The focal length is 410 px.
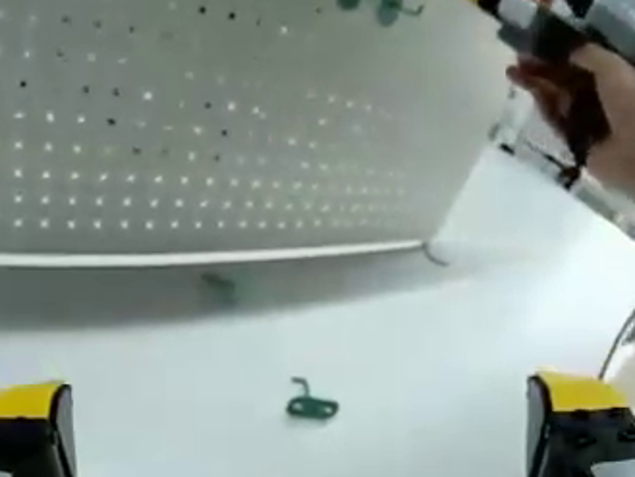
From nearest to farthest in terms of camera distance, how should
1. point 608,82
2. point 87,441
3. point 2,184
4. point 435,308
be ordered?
point 608,82 → point 87,441 → point 2,184 → point 435,308

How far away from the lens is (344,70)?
0.377 metres

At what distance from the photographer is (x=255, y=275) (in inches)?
18.00

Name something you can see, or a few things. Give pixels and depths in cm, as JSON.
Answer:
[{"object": "white table", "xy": [155, 358], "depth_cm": 31.5}, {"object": "upright white perforated mounting plate", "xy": [155, 49], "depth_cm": 27.2}]

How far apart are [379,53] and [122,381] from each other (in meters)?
0.384

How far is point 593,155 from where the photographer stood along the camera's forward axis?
0.780 ft

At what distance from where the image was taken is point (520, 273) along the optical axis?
2.399 ft

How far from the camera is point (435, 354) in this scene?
45.1cm

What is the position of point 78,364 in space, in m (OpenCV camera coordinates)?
(-0.186, 0.105, 0.275)

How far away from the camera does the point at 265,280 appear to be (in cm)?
45.7

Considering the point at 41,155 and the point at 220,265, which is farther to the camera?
the point at 220,265

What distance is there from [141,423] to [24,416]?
0.707 ft

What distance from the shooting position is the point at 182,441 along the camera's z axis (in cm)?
26.5

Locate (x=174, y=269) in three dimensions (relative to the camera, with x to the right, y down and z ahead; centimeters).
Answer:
(-14.8, 3.4, 41.1)

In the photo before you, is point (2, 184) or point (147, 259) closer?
point (2, 184)

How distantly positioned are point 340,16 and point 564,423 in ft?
1.173

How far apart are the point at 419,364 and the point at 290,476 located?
207 mm

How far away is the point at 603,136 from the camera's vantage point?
22.7 cm
